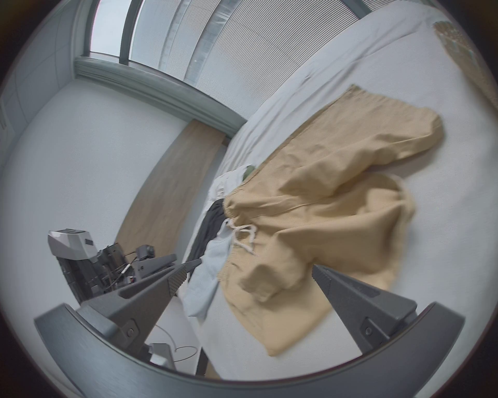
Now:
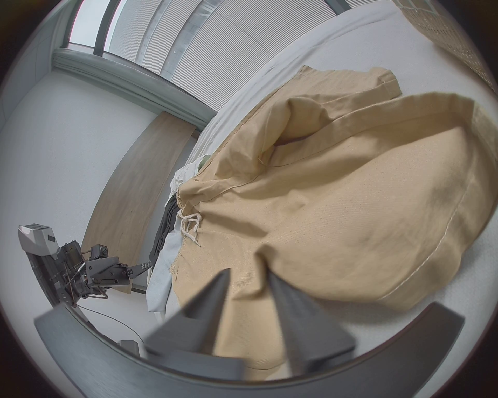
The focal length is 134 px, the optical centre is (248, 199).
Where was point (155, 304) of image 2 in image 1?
[196, 309]
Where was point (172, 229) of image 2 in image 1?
[215, 237]
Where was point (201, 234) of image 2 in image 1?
[257, 245]
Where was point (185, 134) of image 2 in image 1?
[216, 141]
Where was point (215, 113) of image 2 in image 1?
[244, 120]
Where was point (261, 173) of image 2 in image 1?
[332, 195]
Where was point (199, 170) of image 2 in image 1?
[244, 180]
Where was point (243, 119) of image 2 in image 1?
[292, 133]
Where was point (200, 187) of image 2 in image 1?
[265, 202]
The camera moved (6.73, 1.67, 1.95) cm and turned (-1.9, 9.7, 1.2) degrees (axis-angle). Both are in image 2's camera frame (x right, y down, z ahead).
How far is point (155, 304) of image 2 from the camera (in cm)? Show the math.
Same point in image 1: (196, 309)
Lens distortion: too large to triangulate
Depth by eye ≈ 26.2 cm
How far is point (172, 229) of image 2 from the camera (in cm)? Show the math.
Same point in image 1: (215, 237)
Lens distortion: too large to triangulate
Depth by eye ≈ 40.2 cm
